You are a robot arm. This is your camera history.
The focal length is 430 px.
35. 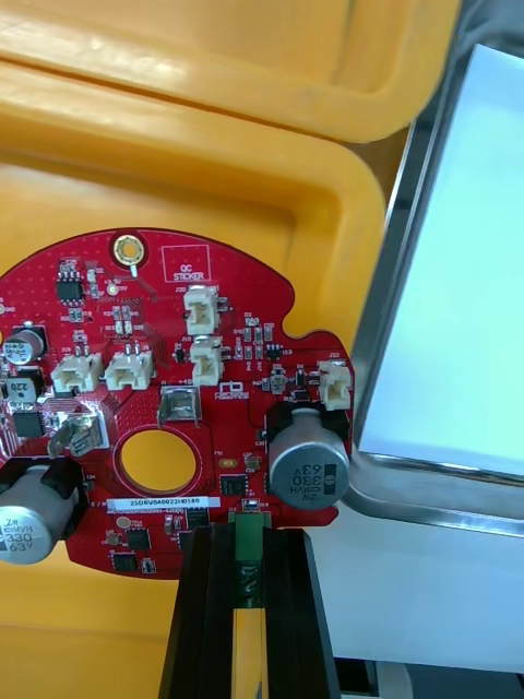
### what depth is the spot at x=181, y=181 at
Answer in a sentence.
I'd say 189 mm.

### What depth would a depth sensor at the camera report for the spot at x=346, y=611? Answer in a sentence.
It's about 275 mm away.

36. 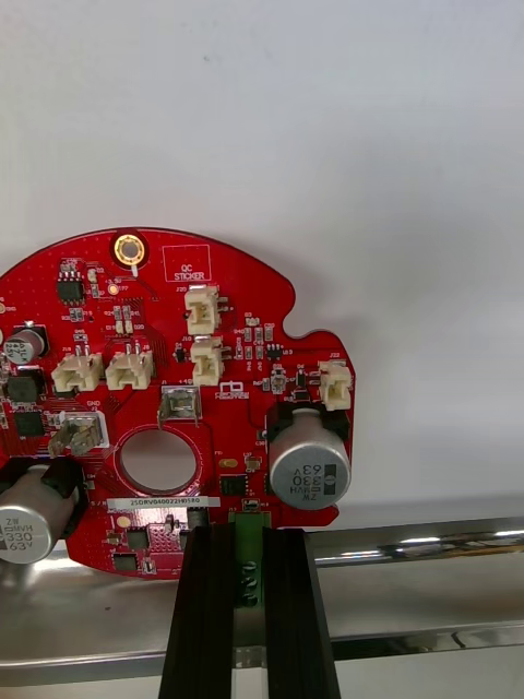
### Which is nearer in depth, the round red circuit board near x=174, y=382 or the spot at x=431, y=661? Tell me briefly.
the round red circuit board near x=174, y=382

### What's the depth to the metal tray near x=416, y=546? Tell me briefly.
Roughly 142 mm from the viewpoint.

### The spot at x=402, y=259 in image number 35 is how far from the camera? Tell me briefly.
Looks like 216 mm.

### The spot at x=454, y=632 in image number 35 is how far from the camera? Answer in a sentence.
It's 289 mm away.

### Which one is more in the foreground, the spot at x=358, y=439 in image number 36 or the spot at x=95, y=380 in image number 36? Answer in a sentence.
The spot at x=95, y=380 in image number 36 is nearer.

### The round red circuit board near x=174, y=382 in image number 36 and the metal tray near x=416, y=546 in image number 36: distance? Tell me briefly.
Around 105 mm, point to point.

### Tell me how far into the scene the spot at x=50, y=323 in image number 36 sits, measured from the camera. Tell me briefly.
Close to 89 mm.

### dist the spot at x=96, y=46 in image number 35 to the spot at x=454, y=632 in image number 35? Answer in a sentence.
The distance is about 379 mm.

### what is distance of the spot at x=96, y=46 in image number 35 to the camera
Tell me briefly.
Looks like 128 mm.

